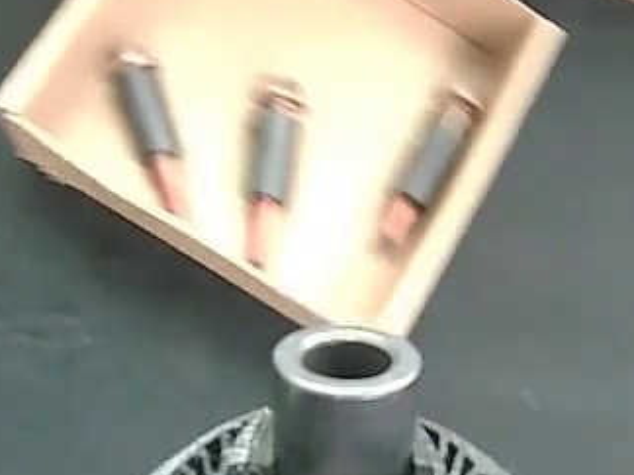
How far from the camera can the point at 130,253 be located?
1.154 feet

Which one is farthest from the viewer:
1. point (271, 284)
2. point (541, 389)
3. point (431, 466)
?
point (541, 389)

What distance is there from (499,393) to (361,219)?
92 millimetres

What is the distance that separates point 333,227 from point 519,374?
0.099 metres

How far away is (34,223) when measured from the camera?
34.9 centimetres

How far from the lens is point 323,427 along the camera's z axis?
11.3 cm

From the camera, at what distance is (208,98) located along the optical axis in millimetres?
366

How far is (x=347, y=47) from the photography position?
1.257 feet

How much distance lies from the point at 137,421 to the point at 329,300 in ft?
0.285

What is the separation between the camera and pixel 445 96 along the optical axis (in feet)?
1.236

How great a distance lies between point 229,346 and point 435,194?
102 millimetres

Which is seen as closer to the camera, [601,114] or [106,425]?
[106,425]

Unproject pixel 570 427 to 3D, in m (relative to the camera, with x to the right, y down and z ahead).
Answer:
(0.106, 0.079, 0.361)

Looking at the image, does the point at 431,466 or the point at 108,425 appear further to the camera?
the point at 108,425

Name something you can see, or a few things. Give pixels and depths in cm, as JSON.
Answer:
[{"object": "box", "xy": [67, 53], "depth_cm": 32.7}]

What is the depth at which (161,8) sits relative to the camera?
1.224 feet

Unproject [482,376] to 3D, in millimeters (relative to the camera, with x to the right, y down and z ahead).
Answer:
(68, 57, 361)

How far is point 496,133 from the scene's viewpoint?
347 millimetres
